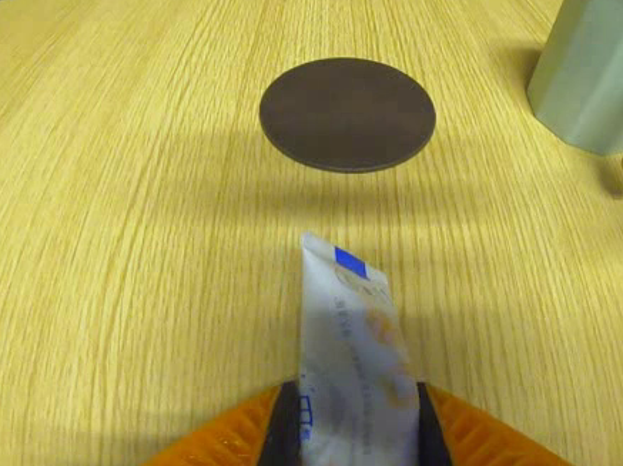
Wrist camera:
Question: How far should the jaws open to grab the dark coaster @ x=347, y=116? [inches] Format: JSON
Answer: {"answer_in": 3.4}

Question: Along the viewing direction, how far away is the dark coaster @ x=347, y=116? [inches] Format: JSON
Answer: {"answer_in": 8.4}

